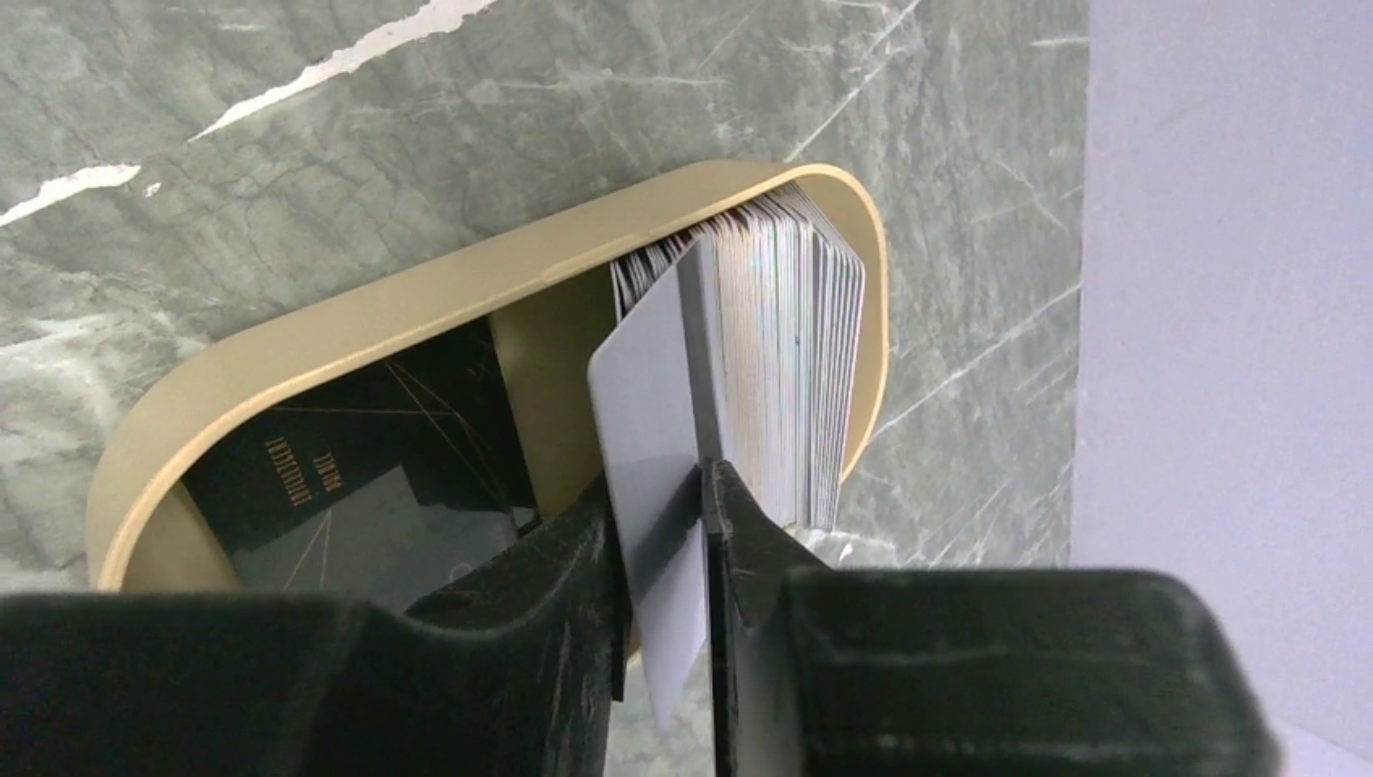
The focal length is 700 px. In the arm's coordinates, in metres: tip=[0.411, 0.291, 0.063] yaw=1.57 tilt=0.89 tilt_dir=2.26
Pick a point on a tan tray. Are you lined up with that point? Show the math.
Tan tray: at (531, 275)
Where the gripper would land if lowered straight down: (558, 414)
Error right in the image ≈ -0.022 m
Error up in the image ≈ 0.044 m
Image right, in the arm's axes = (cos(yaw), sin(yaw)) = (cos(1.57), sin(1.57)) = (0.001, 1.000)
Image up, in the arm's axes = (-sin(yaw), cos(yaw)) = (-1.000, 0.001)
Move = error right × image right + error up × image up = -0.022 × (0.001, 1.000) + 0.044 × (-1.000, 0.001) = (-0.044, -0.022) m
New position = tip + move = (0.411, 0.291) + (-0.044, -0.022) = (0.367, 0.269) m
Distance to move = √((-0.044)² + (-0.022)²) = 0.049 m
Lined up (within 0.02 m)? 0.049 ≥ 0.02, so no
